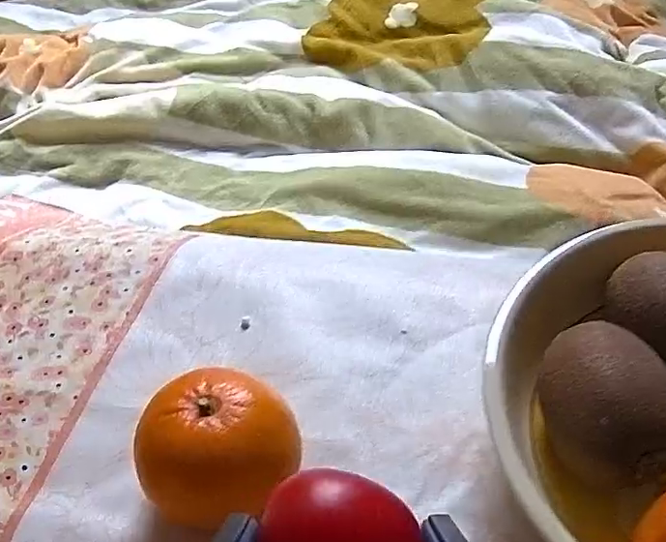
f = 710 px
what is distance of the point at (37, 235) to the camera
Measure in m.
0.392 m, roughly.
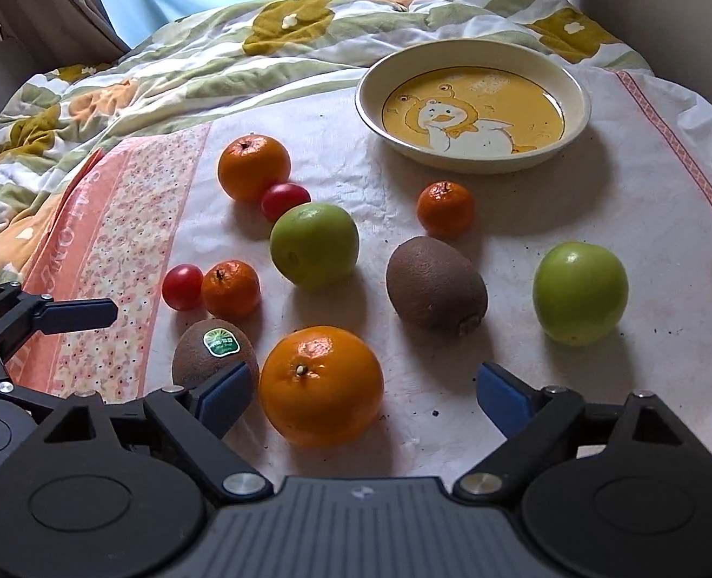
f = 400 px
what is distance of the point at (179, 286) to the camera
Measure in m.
0.249 m, roughly.
